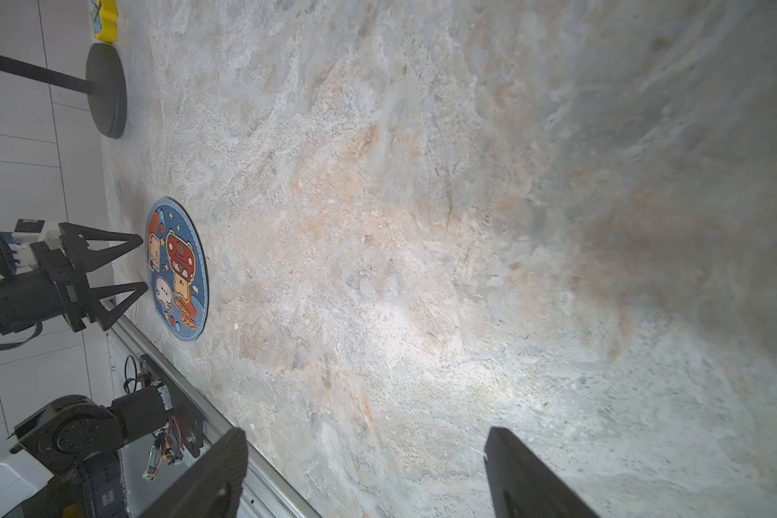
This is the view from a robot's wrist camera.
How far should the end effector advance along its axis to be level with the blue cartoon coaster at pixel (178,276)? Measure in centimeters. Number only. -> 28.6
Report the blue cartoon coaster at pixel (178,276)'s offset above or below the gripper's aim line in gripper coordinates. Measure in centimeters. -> down 9.5
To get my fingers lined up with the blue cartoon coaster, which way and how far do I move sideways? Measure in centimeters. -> left 26.1
